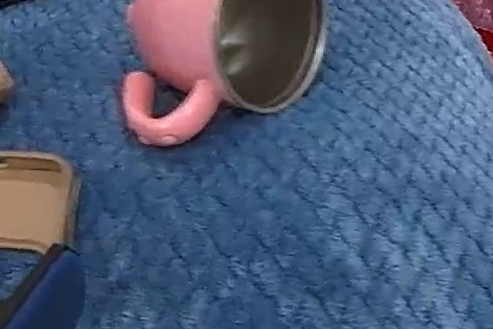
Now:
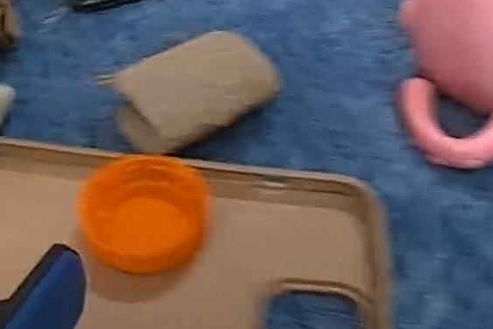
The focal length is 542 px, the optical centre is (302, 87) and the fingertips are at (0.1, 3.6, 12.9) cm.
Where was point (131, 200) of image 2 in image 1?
out of view
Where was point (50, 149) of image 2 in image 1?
out of view
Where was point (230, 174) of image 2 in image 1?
out of view
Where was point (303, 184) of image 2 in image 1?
[18, 163]
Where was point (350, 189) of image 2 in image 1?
[54, 165]
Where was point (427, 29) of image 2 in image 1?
[142, 26]
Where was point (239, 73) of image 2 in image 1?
out of view
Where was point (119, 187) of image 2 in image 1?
out of view
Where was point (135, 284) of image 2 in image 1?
out of view
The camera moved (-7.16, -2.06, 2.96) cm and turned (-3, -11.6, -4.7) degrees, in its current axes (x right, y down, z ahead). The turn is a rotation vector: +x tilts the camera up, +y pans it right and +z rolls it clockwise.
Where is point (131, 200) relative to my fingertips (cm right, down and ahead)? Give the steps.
Same point in image 1: out of view, so can't triangulate
Depth by eye ≈ 16.0 cm
Right of the camera ≈ -5.3 cm
Down from the camera ≈ 3.5 cm
Offset = (right, down, depth) − fingertips = (-5.3, 3.5, 16.0) − (0.1, 3.6, 12.9) = (-5.4, -0.1, 3.1) cm
Would the fingertips close on that exact spot? no
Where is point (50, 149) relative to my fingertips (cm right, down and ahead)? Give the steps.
Same point in image 1: out of view, so can't triangulate
Depth by eye ≈ 17.4 cm
Right of the camera ≈ -8.8 cm
Down from the camera ≈ 2.2 cm
Offset = (right, down, depth) − fingertips = (-8.8, 2.2, 17.4) − (0.1, 3.6, 12.9) = (-8.9, -1.4, 4.5) cm
Would the fingertips close on that exact spot? no
